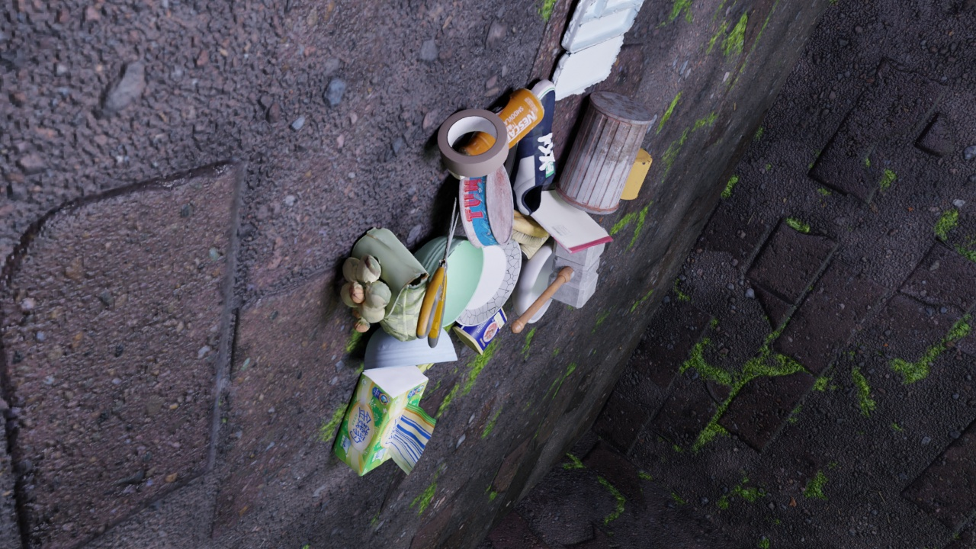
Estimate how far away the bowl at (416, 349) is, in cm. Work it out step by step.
Endpoints: (364, 354), (454, 348)
Physical span ≈ 14.5 cm
Span in pixels = sqrt((454 - 364)^2 + (354 - 348)^2) = 90 px
Focal length ≈ 700 px
Distance from the camera = focal length * physical span / span in pixels = 700 * 14.5 / 90 = 112.8 cm
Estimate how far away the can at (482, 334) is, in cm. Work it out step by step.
Endpoints: (501, 308), (470, 348)
Physical span ≈ 10.2 cm
Span in pixels = sqrt((501 - 470)^2 + (348 - 308)^2) = 51 px
Distance from the camera = focal length * physical span / span in pixels = 700 * 10.2 / 51 = 140.0 cm
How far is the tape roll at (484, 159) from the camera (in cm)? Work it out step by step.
Endpoints: (437, 144), (508, 144)
Physical span ≈ 9.5 cm
Span in pixels = 508 - 437 = 71 px
Distance from the camera = focal length * physical span / span in pixels = 700 * 9.5 / 71 = 93.7 cm
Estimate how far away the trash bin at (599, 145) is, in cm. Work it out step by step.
Endpoints: (625, 95), (582, 210)
Physical span ≈ 23.1 cm
Span in pixels = sqrt((625 - 582)^2 + (210 - 95)^2) = 123 px
Distance from the camera = focal length * physical span / span in pixels = 700 * 23.1 / 123 = 131.5 cm
